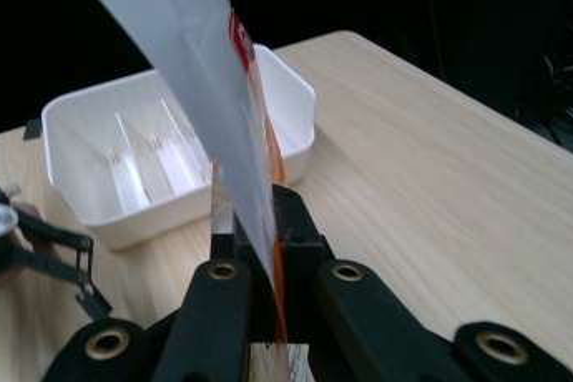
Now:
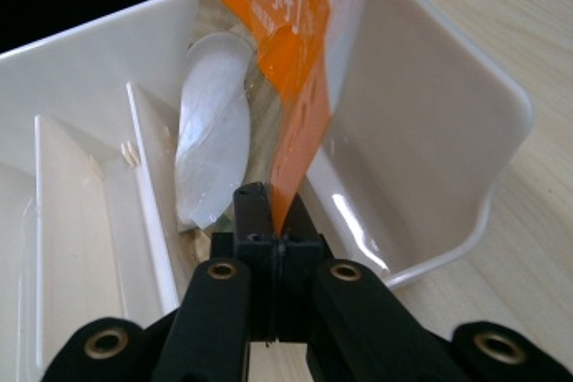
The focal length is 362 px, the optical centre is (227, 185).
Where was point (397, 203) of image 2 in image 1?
hidden
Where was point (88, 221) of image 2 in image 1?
[139, 166]
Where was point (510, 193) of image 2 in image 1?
[340, 149]
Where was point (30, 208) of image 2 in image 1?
[97, 171]
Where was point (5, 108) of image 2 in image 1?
[101, 111]
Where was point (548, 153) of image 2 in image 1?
[356, 134]
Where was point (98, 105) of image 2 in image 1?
[143, 113]
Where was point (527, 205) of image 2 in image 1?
[346, 153]
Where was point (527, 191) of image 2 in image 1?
[346, 148]
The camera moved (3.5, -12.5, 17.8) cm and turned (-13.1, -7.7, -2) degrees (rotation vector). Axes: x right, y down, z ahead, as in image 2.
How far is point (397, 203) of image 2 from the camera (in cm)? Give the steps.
In image 1: hidden, so can't triangulate
Depth by eye ≈ 18.6 cm
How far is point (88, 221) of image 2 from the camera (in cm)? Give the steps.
In image 1: (139, 166)
Lens distortion: small
Corrected for the turn = (139, 166) rotated by (13.1, 7.7, 2) degrees = (189, 80)
Parallax in y = 80 - 221 = -141 px
Pixels from centre = 80 - 185 = -105 px
Depth = (focal length × move down - pixels from centre × move ahead) / parallax = (362 × (-12.5) - (-105) × 17.8) / (-141) = (-4525 - (-1869)) / (-141) = -2656 / (-141) = 18.8 cm
